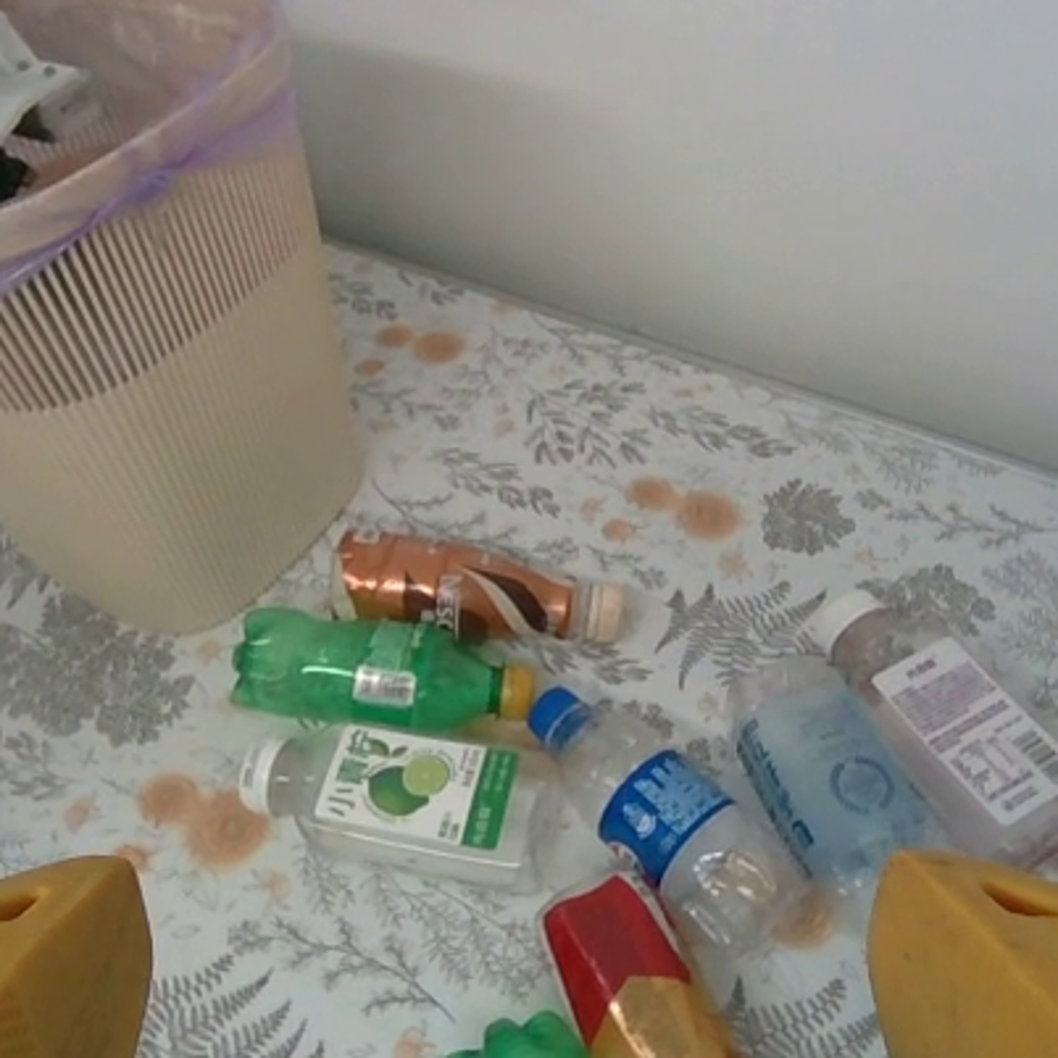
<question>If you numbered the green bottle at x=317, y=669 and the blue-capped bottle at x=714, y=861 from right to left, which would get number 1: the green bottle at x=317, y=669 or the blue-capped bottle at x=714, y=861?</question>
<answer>the blue-capped bottle</answer>
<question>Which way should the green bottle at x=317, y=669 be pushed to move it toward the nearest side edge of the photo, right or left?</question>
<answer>left</answer>
